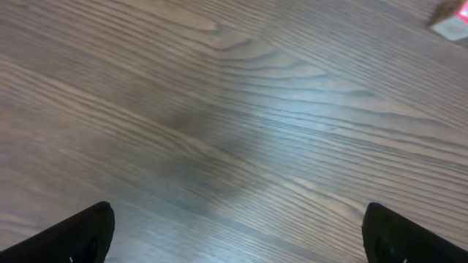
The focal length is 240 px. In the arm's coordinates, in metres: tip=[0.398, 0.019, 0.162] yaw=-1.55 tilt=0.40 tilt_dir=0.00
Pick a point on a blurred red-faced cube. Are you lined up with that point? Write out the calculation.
Blurred red-faced cube: at (447, 26)
Where the gripper would land: (232, 154)
Error right in the image: about 0.216 m
Error up in the image: about 0.134 m
Image right, in the arm's axes = (cos(yaw), sin(yaw)) = (cos(-1.55), sin(-1.55)) = (0.021, -1.000)
Image up, in the arm's axes = (-sin(yaw), cos(yaw)) = (1.000, 0.021)
Move = error right * image right + error up * image up = 0.216 * (0.021, -1.000) + 0.134 * (1.000, 0.021) = (0.139, -0.213) m
Target = tip + move = (0.398, 0.019) + (0.139, -0.213) = (0.537, -0.194) m
Distance to move = sqrt(0.139^2 + (-0.213)^2) = 0.254 m
Lined up (within 0.02 m)? 0.254 >= 0.02, so no
